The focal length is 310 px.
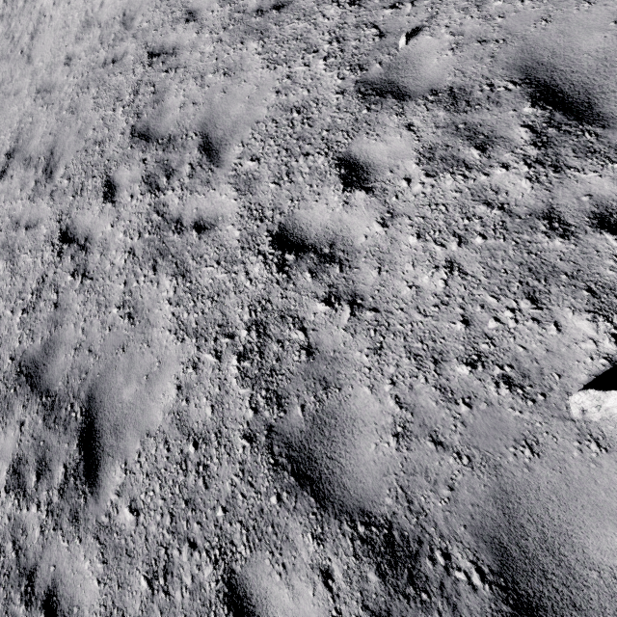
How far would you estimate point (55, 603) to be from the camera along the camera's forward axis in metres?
2.86

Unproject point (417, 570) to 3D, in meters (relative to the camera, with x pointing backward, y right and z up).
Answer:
(-2.03, 0.72, -1.72)

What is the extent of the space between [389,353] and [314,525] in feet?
4.75

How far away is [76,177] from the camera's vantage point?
5617 millimetres

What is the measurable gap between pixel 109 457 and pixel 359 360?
2.82 m

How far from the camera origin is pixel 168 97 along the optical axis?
538 cm

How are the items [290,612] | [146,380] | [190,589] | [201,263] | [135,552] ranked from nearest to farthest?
[290,612] < [190,589] < [135,552] < [146,380] < [201,263]

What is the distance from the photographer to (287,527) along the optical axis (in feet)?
7.86

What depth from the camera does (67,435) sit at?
3562 millimetres

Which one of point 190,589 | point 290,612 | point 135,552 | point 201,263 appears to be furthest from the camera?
point 201,263

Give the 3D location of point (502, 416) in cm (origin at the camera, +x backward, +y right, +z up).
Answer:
(-218, 137, -77)

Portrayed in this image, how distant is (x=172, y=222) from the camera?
424cm

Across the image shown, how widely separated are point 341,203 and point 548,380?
7.83 feet

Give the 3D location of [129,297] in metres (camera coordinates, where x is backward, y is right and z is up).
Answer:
(-4.05, -2.35, 0.15)

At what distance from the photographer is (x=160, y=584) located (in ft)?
8.46

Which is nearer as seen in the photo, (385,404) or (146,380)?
(385,404)

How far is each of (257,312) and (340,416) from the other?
1.35m

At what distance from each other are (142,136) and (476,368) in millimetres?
6093

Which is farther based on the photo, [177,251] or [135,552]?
[177,251]

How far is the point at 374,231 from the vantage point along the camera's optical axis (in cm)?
305

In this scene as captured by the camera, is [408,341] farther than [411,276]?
No

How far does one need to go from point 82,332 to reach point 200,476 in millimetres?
2725

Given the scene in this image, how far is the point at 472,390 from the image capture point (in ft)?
7.57
